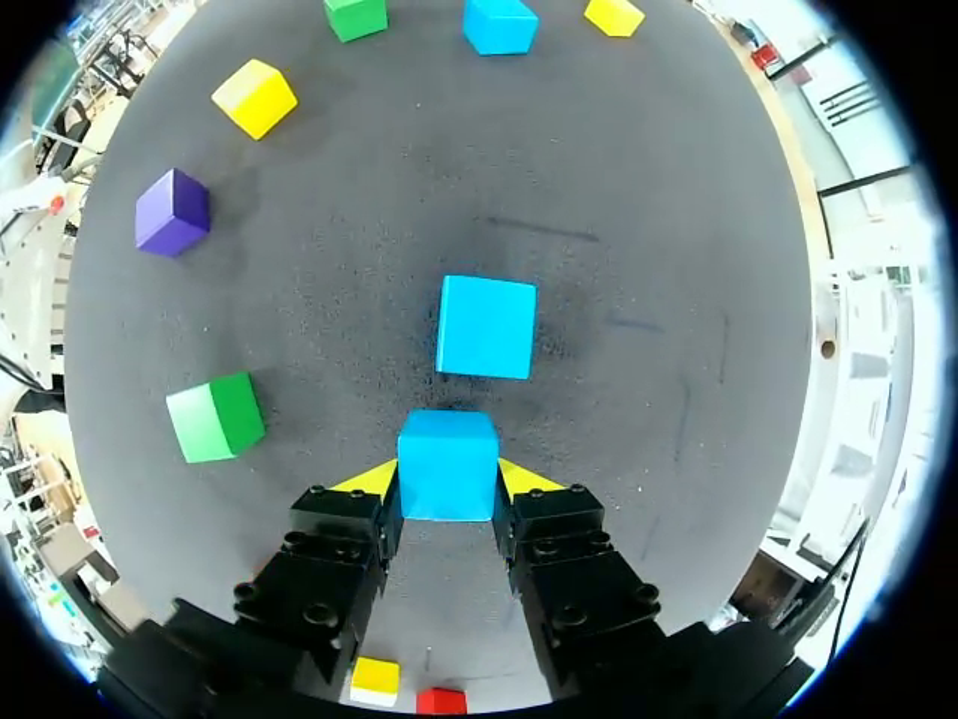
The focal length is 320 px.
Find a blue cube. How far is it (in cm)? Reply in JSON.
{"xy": [446, 450], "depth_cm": 8.6}
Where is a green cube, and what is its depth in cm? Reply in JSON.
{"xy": [217, 423], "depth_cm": 9.0}
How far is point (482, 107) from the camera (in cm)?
12.1
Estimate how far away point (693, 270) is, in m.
0.133
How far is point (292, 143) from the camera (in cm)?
11.5
